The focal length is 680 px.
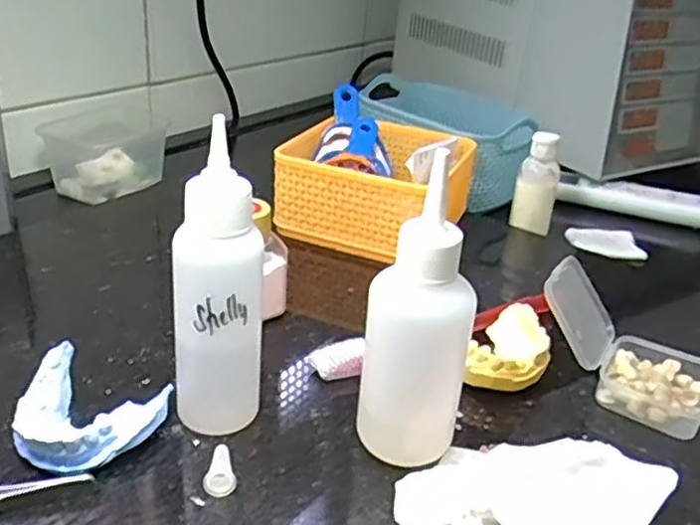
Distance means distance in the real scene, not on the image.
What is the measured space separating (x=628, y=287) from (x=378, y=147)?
0.28m

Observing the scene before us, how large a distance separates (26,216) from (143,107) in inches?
6.86

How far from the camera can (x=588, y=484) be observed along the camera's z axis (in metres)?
0.32

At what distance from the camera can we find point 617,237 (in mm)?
606

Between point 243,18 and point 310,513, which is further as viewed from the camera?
point 243,18

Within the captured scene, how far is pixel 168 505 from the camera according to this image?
0.954 feet

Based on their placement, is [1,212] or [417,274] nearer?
[417,274]

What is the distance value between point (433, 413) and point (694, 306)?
1.014 feet

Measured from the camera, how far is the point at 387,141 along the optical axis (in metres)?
0.59

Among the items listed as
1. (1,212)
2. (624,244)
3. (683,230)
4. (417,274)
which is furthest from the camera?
(683,230)

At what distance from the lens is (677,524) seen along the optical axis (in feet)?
0.99

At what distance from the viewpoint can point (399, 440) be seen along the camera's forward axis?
1.023ft

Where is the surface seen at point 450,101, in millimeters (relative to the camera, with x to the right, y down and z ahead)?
(102, -162, 692)

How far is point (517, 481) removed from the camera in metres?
0.32

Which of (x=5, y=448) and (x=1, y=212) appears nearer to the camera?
(x=5, y=448)

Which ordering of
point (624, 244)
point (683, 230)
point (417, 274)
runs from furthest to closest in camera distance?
point (683, 230), point (624, 244), point (417, 274)

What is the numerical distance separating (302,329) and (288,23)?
748 mm

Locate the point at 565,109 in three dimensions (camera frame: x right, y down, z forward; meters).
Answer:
(0.215, -0.153, 0.684)

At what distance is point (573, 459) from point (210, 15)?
941 mm

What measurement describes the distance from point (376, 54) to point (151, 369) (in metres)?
0.71

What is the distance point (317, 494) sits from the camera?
0.985 feet

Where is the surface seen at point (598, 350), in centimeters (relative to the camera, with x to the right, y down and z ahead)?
(13.9, 4.9, 38.3)

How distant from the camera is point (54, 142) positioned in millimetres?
567
